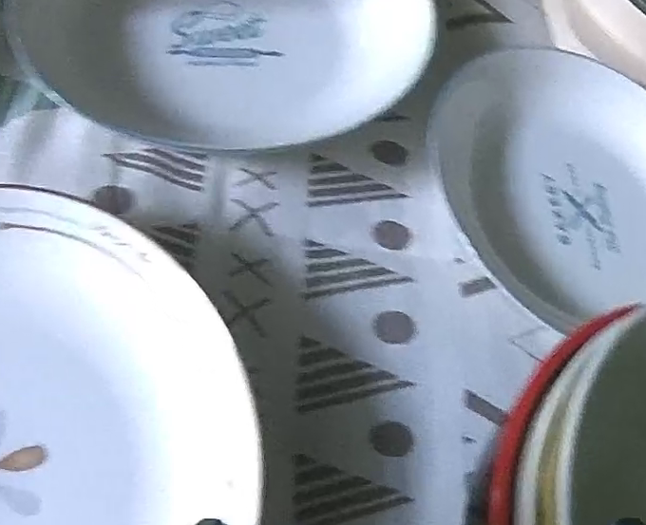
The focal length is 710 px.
(1) Can you tell how far the red bowl is from the camera? Use centimetres. No need to be exact. Write numbers in words.
Solution: nineteen centimetres
(2) Find the depth of point <503, 251>. Use centimetres. No need to be exact. Write numbers in words.
Solution: thirty-two centimetres
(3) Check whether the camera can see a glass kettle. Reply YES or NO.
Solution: NO
(4) Give me the direct distance from point <483, 319> to point <71, 49>. Use centimetres. No need to be exact. Write numbers in words.
Solution: twenty-three centimetres
